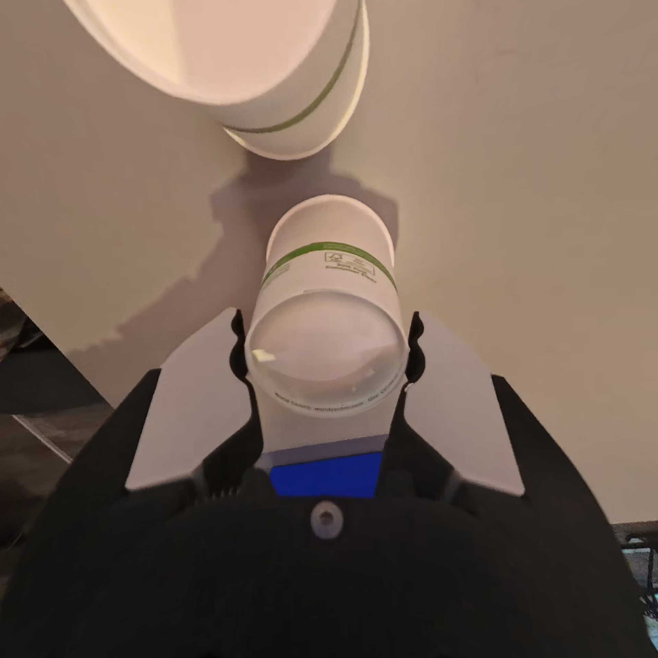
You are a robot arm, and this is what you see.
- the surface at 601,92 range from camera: 14.6 centimeters
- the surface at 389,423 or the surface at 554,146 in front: the surface at 554,146
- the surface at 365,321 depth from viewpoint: 9.7 centimeters
